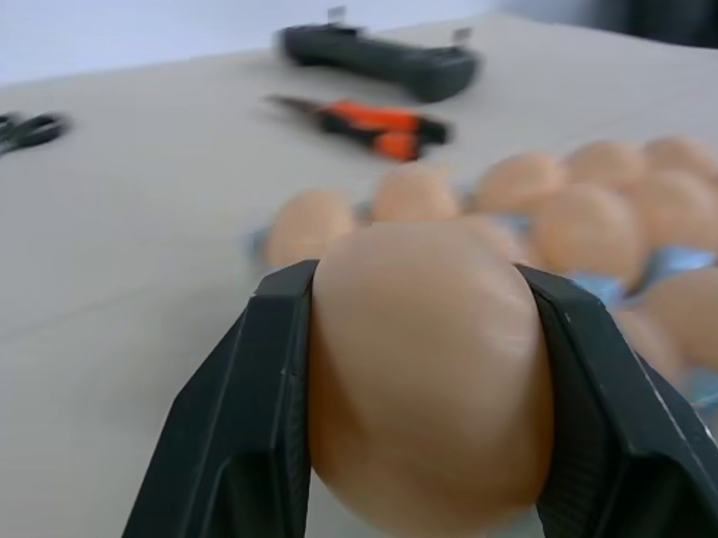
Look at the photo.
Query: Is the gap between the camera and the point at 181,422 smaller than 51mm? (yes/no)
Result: No
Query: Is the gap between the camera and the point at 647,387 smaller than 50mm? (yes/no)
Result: No
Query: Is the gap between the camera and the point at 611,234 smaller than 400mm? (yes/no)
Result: Yes
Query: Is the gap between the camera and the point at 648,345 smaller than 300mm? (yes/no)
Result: Yes
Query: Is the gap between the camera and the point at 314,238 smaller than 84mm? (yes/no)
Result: No
